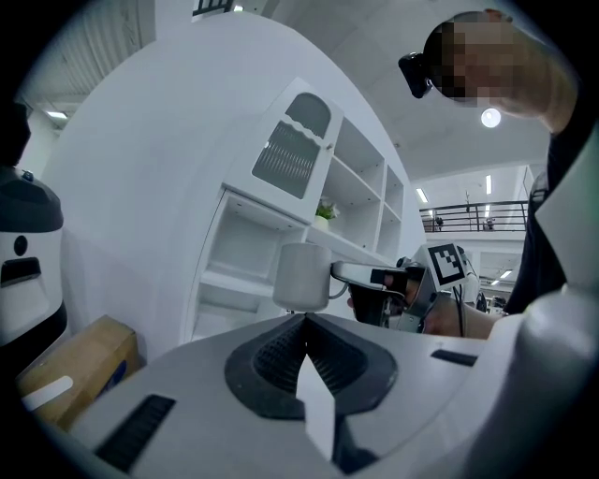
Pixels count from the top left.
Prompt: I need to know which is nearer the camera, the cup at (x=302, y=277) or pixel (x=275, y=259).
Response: cup at (x=302, y=277)

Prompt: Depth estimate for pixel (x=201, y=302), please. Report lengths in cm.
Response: 49.2

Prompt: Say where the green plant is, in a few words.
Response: On a shelf of the white cabinet.

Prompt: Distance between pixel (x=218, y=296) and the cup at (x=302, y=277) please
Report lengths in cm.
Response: 52.4

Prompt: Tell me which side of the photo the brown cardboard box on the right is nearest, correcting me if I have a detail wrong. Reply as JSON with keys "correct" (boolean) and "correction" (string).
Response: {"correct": false, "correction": "The brown cardboard box is on the left side of the photo, not the right."}

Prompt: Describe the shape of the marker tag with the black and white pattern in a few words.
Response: Flat and square.

